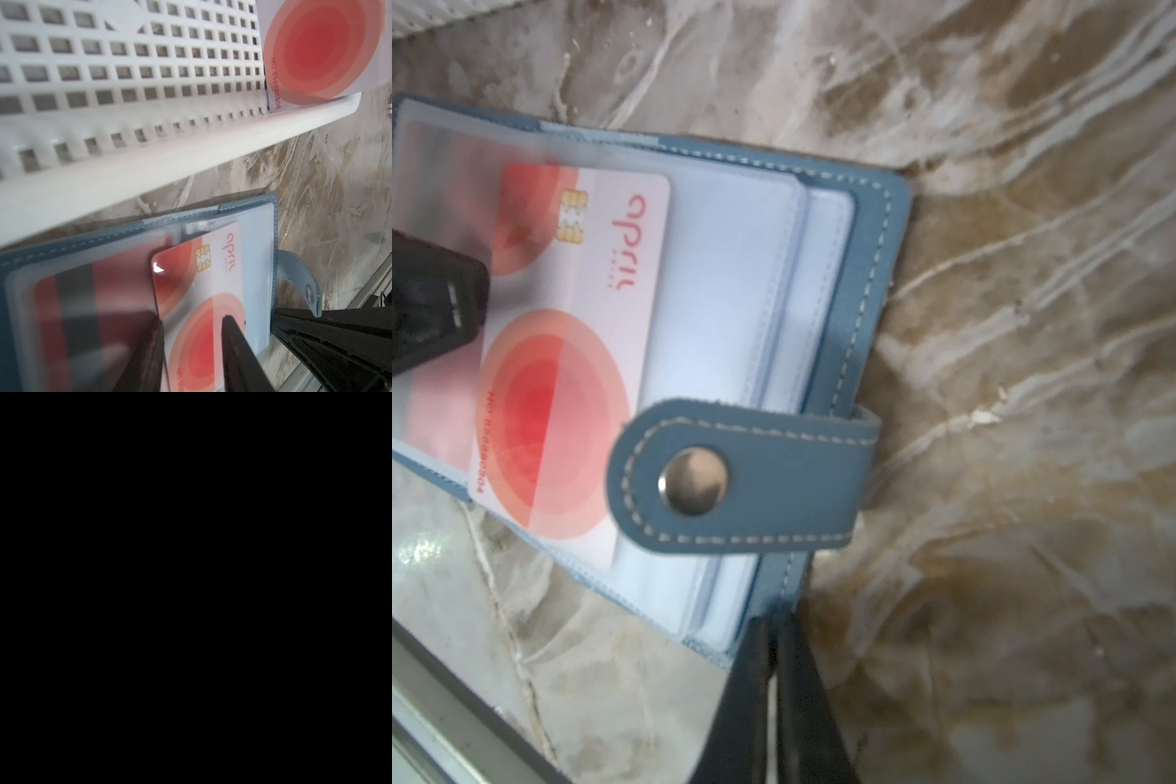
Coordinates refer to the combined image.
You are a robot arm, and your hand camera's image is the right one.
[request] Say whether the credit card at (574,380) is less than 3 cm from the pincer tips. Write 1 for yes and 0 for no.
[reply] 0
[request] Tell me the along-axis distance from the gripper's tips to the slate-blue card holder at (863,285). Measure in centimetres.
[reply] 2.1 cm
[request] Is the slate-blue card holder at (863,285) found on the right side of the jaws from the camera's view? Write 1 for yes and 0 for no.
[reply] 1
